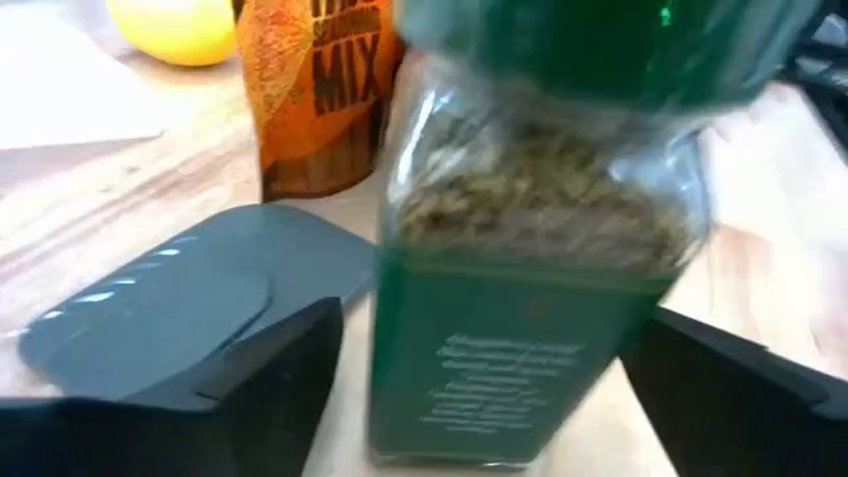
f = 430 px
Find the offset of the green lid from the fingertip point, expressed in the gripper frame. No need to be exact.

The fingertips will meet the green lid after a gripper-frame move of 17 millimeters to the right, 59 millimeters up and 46 millimeters back.

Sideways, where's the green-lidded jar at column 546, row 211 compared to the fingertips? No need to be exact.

Taken left-right from the claw, the green-lidded jar at column 546, row 211 is located 6 millimeters to the right.

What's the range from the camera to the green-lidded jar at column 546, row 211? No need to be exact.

Relative to the camera, the green-lidded jar at column 546, row 211 sits at a depth of 58 millimeters.

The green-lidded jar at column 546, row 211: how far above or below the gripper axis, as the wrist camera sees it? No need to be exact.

In the gripper's own frame, the green-lidded jar at column 546, row 211's up/down displacement from the approach line is 40 millimeters up.

